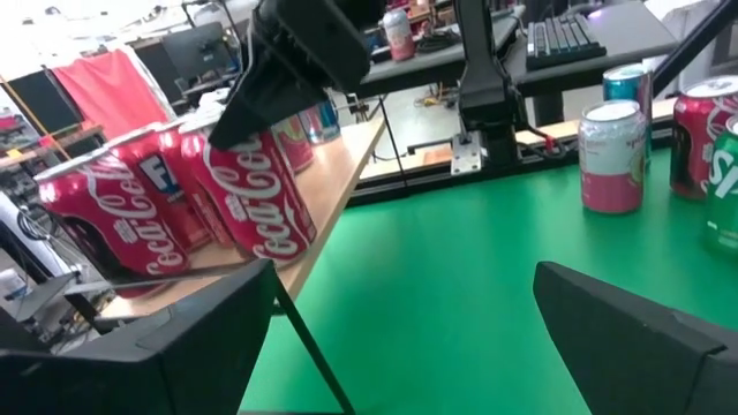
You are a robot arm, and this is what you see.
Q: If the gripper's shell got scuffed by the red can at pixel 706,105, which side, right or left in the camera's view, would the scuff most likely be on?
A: right
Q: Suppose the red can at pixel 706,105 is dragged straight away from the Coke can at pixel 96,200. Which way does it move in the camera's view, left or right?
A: right
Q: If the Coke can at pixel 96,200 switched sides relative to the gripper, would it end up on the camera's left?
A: no
